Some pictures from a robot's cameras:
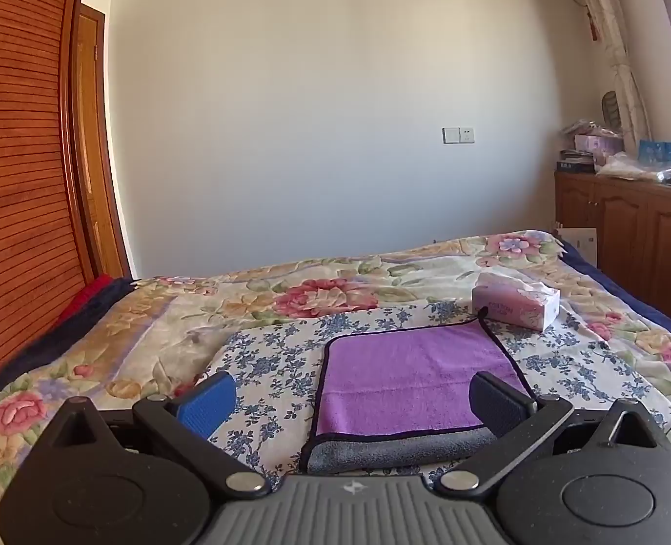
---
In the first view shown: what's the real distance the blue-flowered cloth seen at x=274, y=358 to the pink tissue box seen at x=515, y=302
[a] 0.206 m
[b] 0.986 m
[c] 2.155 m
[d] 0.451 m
d
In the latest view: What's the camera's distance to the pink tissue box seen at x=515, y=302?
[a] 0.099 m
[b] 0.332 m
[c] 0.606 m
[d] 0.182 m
c
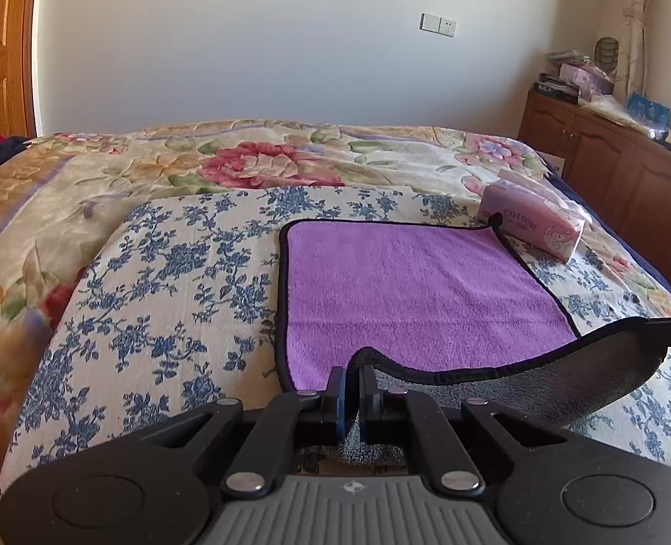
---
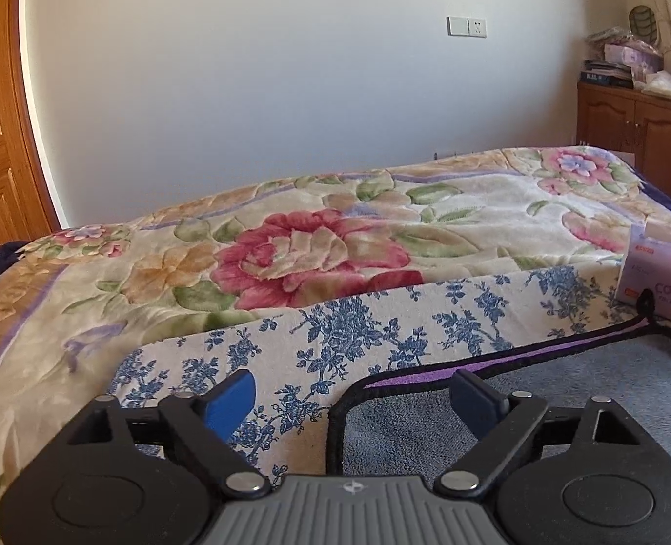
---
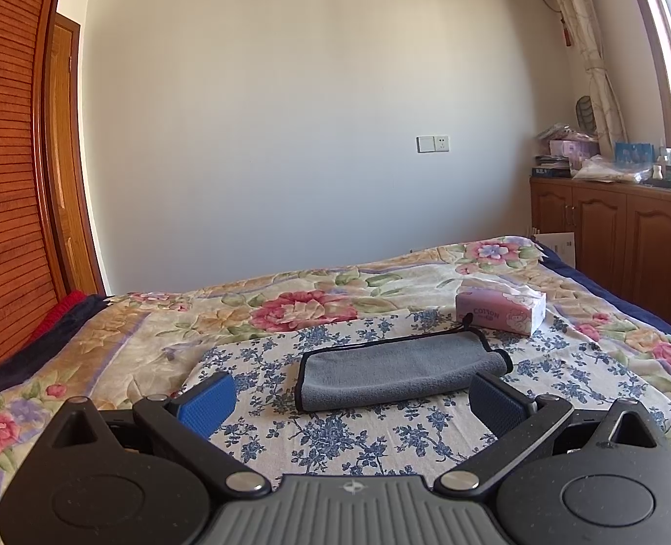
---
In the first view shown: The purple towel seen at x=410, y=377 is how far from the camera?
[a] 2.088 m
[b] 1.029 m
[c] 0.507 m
c
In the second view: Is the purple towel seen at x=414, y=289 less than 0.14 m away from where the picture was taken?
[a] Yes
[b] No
b
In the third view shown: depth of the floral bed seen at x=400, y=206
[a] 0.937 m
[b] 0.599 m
b
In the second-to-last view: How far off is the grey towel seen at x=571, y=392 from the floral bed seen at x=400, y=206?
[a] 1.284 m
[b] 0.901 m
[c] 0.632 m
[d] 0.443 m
d
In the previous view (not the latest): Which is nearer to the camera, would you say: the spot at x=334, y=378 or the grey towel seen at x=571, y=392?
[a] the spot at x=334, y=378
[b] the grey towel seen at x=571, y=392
b
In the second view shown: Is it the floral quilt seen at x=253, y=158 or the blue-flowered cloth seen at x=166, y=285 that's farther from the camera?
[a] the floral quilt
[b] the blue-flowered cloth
a
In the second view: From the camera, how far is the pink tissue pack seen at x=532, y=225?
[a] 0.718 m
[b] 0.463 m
b
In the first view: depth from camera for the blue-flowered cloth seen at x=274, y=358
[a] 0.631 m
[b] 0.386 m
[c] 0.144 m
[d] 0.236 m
a
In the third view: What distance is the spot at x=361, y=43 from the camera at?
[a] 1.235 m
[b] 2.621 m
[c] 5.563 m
a
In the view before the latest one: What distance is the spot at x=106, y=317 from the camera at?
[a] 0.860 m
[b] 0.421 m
b
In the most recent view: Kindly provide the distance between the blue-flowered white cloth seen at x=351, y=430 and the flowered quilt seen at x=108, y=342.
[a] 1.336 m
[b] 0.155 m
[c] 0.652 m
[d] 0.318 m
c
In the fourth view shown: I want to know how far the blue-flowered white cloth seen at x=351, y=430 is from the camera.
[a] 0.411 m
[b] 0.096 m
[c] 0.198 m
a
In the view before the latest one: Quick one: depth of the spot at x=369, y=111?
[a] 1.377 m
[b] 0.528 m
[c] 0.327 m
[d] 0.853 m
a
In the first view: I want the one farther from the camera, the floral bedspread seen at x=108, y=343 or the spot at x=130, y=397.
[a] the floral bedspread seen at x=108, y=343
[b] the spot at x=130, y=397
a
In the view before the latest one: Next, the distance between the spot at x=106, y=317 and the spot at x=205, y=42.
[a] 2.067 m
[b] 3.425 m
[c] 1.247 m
c
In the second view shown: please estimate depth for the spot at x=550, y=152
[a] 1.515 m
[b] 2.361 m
a
